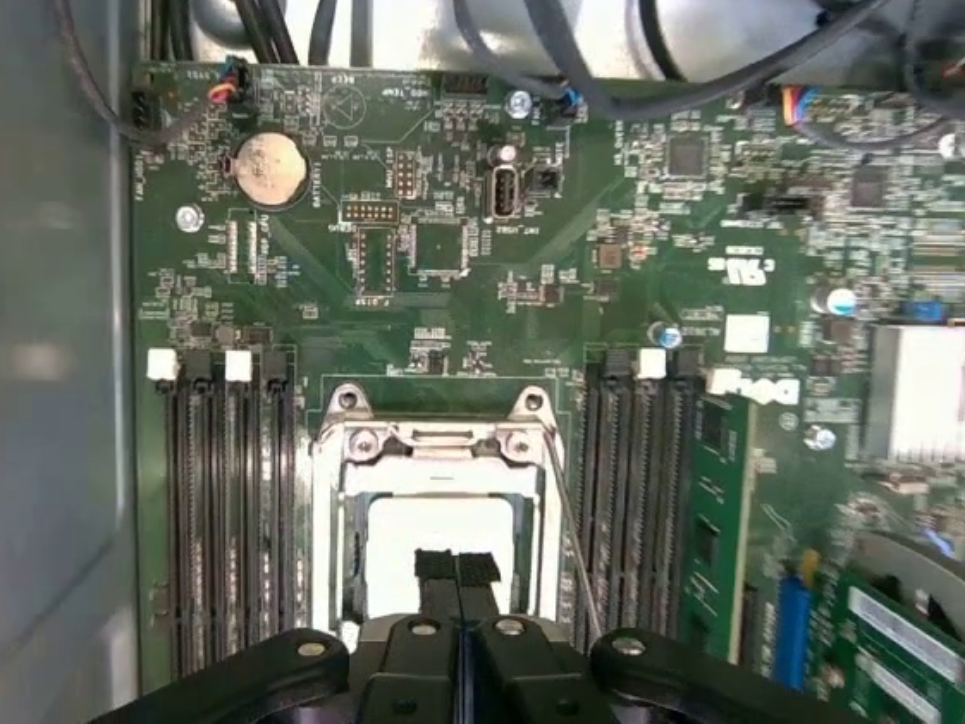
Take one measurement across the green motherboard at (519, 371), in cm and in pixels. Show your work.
Actual size ≈ 22.8 cm
Edges: (136, 379), (870, 365)
Size in the image = √((870 - 136)² + (379 - 365)²) = 734 px
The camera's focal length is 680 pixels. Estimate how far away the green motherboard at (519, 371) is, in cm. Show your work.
Depth = focal length × actual size / size in the image = 680 × 22.8 / 734 = 21.1 cm
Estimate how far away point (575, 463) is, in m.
0.212
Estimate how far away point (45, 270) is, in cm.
15.2
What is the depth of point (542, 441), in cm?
20.6
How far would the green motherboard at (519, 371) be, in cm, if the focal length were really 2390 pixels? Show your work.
Depth = focal length × actual size / size in the image = 2390 × 22.8 / 734 = 74.2 cm
